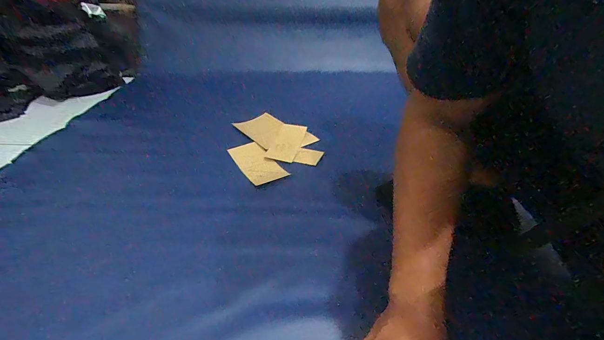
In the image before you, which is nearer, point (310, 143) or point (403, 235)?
point (403, 235)

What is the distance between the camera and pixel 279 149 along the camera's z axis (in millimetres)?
747

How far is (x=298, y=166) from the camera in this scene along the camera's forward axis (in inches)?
27.50

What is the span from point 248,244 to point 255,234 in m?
0.026

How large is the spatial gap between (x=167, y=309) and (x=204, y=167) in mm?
299

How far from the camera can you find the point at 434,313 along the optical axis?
0.297 m

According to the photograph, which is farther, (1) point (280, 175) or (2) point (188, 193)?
(1) point (280, 175)

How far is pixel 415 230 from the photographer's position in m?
0.342

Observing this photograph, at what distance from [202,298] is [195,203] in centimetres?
18.1

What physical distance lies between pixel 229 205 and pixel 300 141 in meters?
0.283

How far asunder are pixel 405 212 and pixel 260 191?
1.093 feet

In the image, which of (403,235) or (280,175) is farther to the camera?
(280,175)

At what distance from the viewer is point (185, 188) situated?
0.581 m

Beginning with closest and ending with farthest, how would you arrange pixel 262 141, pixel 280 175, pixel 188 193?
pixel 188 193, pixel 280 175, pixel 262 141

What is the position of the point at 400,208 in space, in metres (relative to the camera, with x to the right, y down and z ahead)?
(0.121, 0.047, 0.361)

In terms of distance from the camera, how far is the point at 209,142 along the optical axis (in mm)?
730

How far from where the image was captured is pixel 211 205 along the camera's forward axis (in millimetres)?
568

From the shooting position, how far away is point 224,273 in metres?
0.479

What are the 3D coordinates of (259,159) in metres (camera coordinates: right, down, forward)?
(-0.102, -0.025, 0.716)

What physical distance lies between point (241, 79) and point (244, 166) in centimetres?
19.8

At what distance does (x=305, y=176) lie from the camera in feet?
2.188

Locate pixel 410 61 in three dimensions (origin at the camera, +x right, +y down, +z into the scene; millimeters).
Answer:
(107, -107, 294)

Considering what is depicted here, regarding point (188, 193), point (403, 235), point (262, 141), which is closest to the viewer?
point (403, 235)
